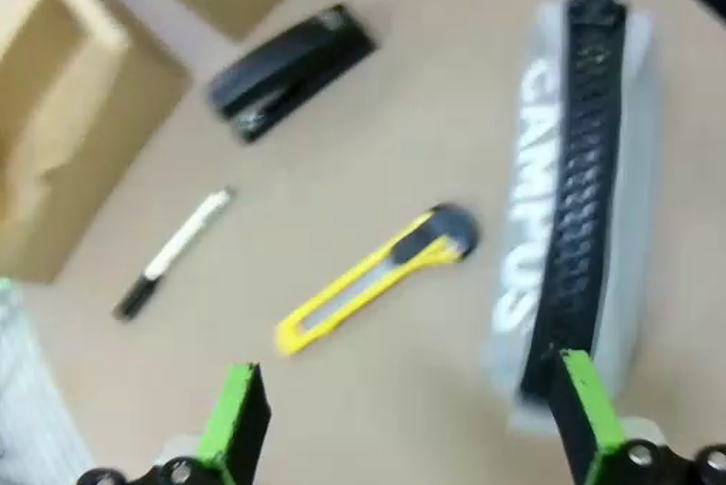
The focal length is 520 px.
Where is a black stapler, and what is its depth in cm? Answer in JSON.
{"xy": [262, 87], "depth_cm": 32.5}
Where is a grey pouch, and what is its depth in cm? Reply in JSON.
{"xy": [587, 123], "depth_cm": 20.5}
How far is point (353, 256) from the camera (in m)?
0.333
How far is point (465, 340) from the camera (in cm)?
30.2
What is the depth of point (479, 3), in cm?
33.2
